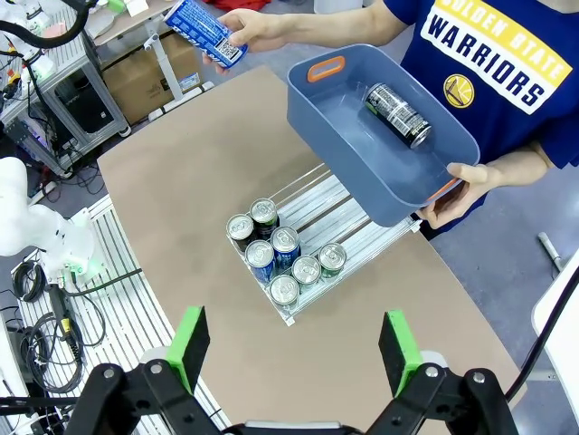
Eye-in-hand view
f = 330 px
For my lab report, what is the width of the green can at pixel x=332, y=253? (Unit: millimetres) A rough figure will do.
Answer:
About 50 mm, judging by the image.
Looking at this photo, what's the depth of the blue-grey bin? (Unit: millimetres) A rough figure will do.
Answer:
Roughly 440 mm.
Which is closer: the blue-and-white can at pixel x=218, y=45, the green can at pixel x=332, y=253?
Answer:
Looks like the blue-and-white can.
